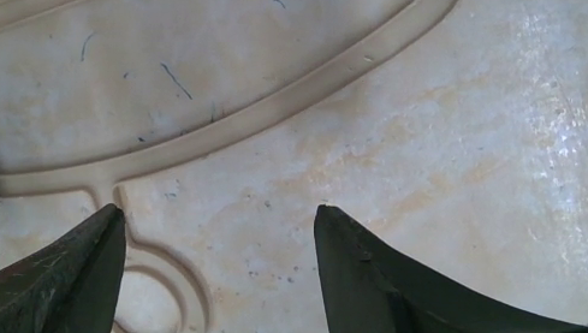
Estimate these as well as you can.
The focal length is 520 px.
Let me know the depth of the surface at x=565, y=197. No need to be exact.
Answer: around 24 centimetres
Let me know the depth of the surface at x=363, y=37. No need to be exact.
Answer: around 24 centimetres
Let me know the depth of the surface at x=93, y=70. No need to be exact.
Answer: around 27 centimetres
Let me know the depth of the surface at x=485, y=314. No need to be exact.
Answer: around 8 centimetres
Let me know the depth of the surface at x=118, y=3. No need to be exact.
Answer: around 26 centimetres
